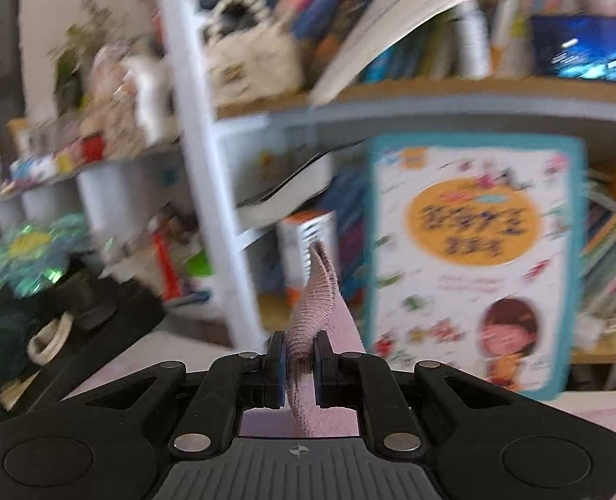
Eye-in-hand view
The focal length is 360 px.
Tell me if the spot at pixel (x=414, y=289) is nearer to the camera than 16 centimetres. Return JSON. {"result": false}
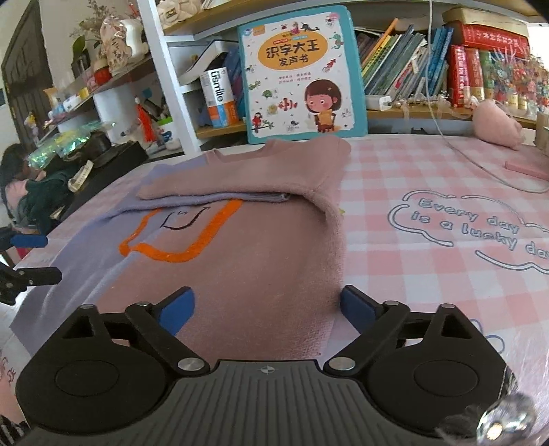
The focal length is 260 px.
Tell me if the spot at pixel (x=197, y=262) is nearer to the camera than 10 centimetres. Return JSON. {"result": false}
